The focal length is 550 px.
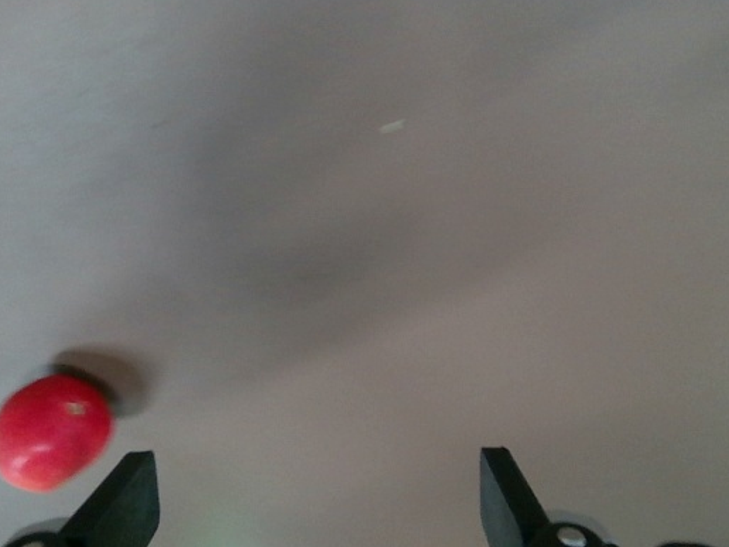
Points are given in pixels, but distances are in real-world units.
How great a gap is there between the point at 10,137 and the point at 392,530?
445 mm

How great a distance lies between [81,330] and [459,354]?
26.0 cm

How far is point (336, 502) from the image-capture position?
492 millimetres

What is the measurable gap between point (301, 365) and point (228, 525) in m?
0.238

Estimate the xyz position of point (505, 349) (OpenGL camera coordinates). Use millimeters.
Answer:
(93, -50, -364)

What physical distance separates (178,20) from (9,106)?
0.108 metres

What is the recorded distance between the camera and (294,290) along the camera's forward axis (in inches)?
13.51

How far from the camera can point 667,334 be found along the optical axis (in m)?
0.349

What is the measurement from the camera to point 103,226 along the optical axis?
321mm

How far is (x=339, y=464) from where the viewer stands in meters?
0.454

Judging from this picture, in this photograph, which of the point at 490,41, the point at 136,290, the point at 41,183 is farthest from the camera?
the point at 136,290

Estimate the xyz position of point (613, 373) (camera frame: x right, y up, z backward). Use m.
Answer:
(0.168, -0.068, -0.372)

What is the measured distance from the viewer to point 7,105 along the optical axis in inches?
10.95

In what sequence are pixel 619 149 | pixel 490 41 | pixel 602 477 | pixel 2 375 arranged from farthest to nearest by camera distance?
pixel 602 477 → pixel 2 375 → pixel 619 149 → pixel 490 41

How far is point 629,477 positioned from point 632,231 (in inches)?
9.36

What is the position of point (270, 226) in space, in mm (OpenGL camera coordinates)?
(-54, 27, -315)

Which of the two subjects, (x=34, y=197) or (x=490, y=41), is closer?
(x=490, y=41)

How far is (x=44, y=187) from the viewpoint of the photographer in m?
0.307

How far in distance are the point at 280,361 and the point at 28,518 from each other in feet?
1.178

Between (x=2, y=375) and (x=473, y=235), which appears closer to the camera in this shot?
(x=473, y=235)

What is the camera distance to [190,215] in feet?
1.030

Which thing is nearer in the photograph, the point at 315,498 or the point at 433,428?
the point at 433,428

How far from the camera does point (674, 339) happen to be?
35.2 centimetres
